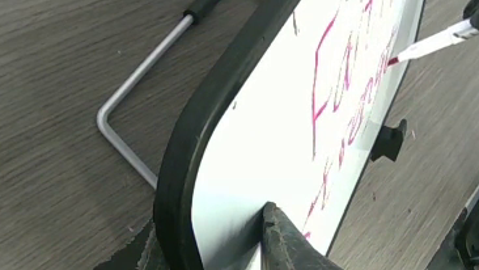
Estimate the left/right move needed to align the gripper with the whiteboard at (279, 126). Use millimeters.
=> 16 mm to the right
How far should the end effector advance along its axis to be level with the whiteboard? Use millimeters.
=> 11 mm
